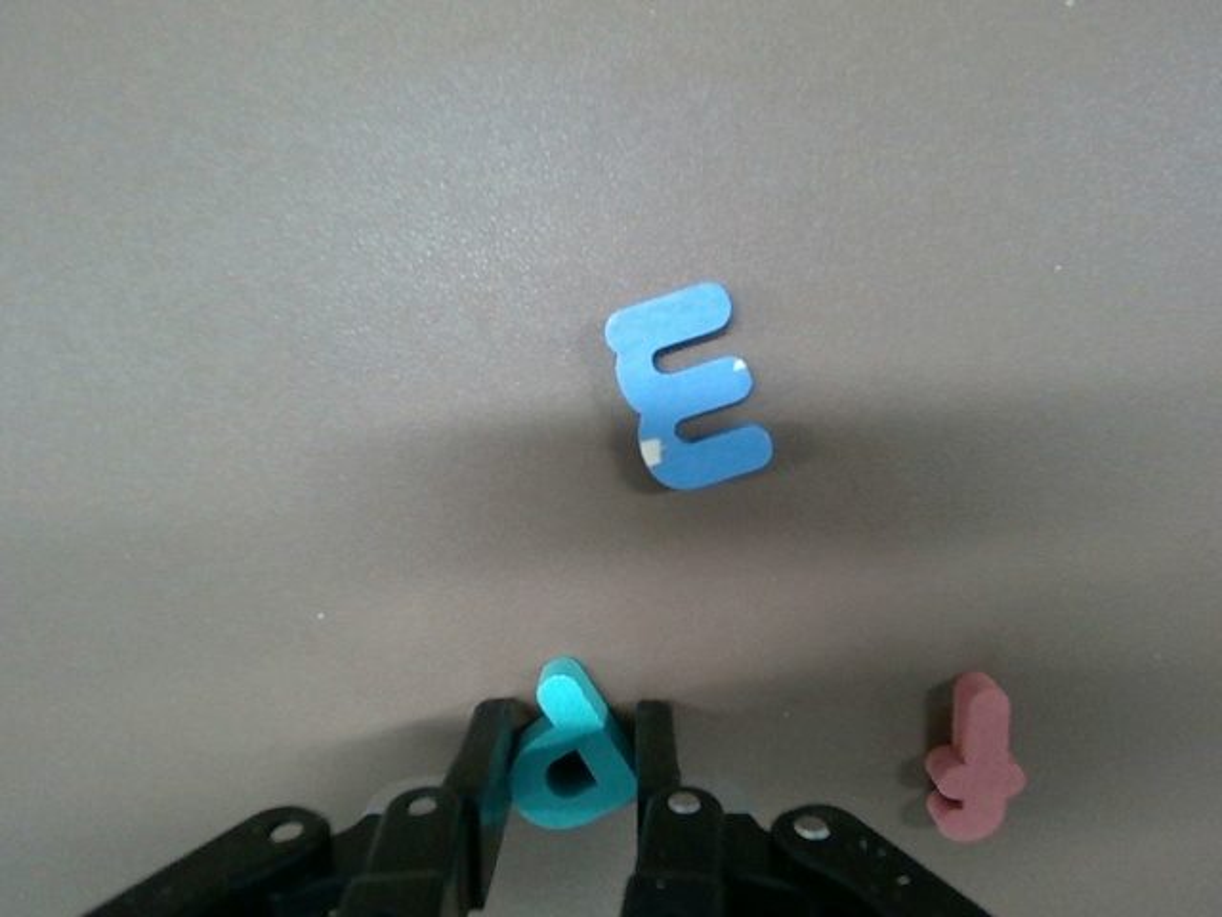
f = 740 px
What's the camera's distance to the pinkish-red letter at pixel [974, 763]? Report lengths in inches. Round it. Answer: 6 in.
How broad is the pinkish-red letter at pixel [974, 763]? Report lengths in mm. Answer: 17 mm.
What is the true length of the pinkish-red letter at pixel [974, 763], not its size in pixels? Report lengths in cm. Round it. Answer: 4 cm.
